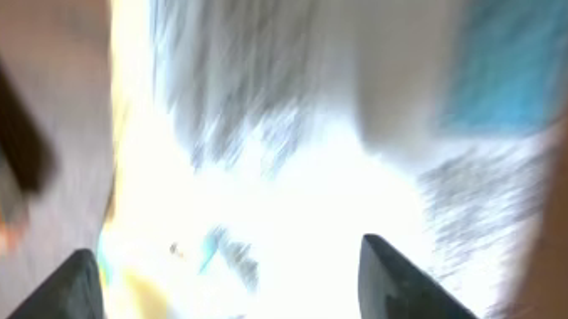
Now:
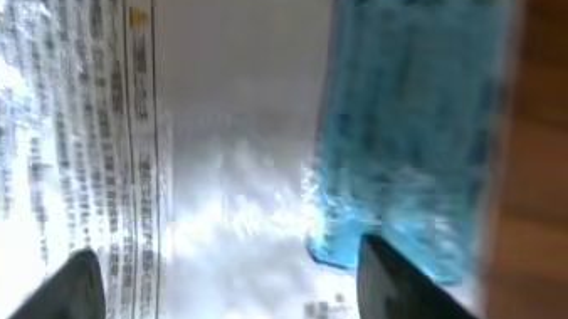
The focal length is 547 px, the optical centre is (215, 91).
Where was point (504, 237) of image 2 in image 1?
out of view
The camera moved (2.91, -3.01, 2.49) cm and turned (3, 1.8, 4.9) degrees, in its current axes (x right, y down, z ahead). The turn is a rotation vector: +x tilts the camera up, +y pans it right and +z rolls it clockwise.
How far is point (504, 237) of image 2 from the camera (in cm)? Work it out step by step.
Match in image 1: out of view, so can't triangulate
Depth by eye: about 14.2 cm
